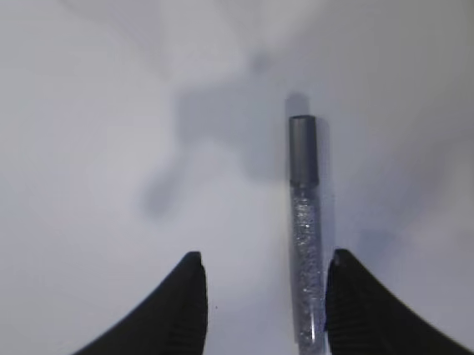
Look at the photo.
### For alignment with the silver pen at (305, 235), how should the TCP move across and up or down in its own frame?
21 mm to the right, 32 mm down.

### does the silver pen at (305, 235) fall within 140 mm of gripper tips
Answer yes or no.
Yes.

